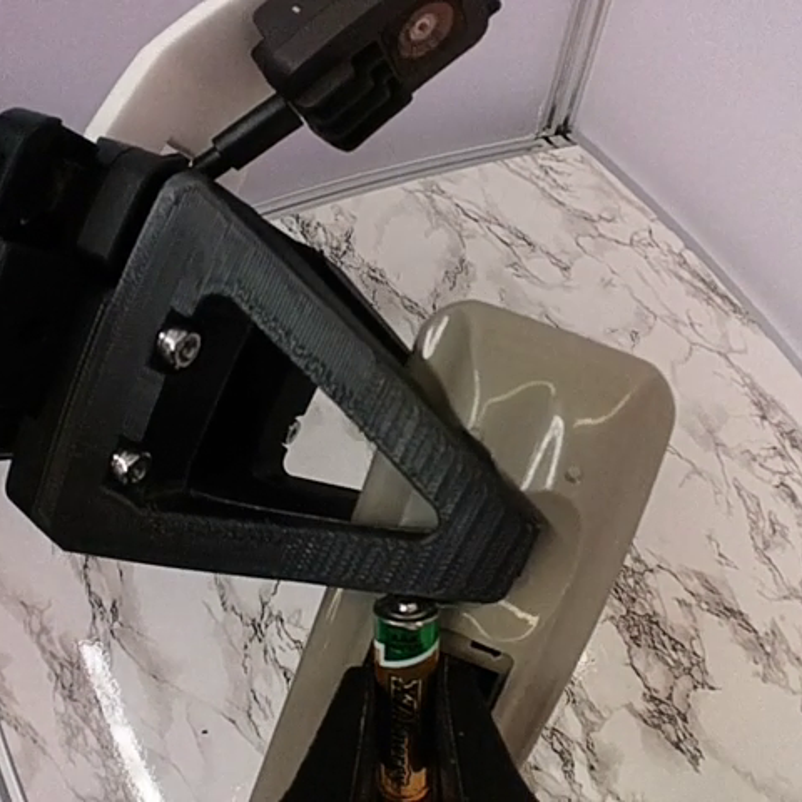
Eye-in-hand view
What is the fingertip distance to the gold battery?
roughly 15 mm
